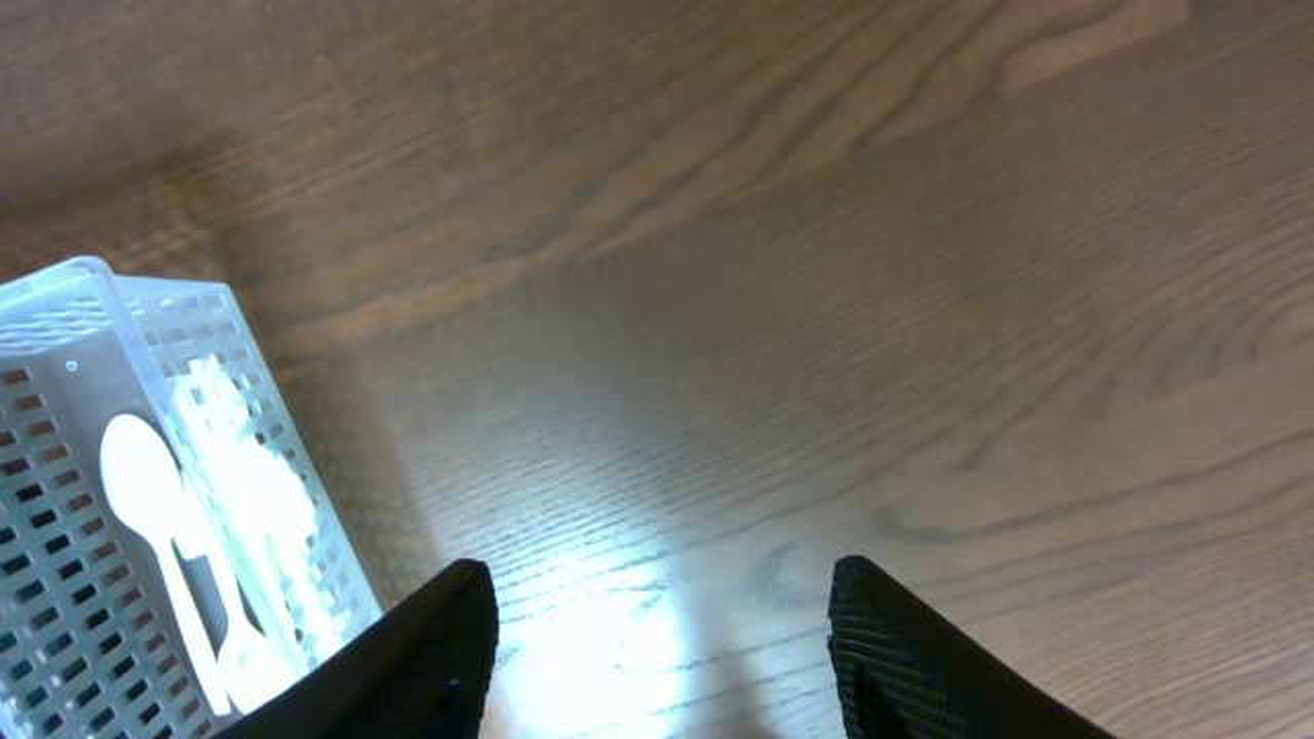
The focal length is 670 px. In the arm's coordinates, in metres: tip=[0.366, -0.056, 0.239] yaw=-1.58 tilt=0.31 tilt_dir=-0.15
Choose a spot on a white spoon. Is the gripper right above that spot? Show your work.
White spoon: pixel (138, 473)
Where the gripper would land: (631, 376)
Offset right in the picture ≈ -0.254 m
Offset up in the picture ≈ -0.048 m
Picture right, in the arm's axes = (cos(yaw), sin(yaw)) = (cos(-1.58), sin(-1.58)) = (-0.009, -1.000)
Picture up, in the arm's axes = (-sin(yaw), cos(yaw)) = (1.000, -0.009)
Move = offset right × picture right + offset up × picture up = -0.254 × (-0.009, -1.000) + (-0.048) × (1.000, -0.009) = (-0.046, 0.254) m
Goal = tip + move = (0.366, -0.056) + (-0.046, 0.254) = (0.320, 0.198) m
Distance to move = √((-0.046)² + 0.254²) = 0.258 m
Lined up (within 0.02 m)? 0.258 ≥ 0.02, so no
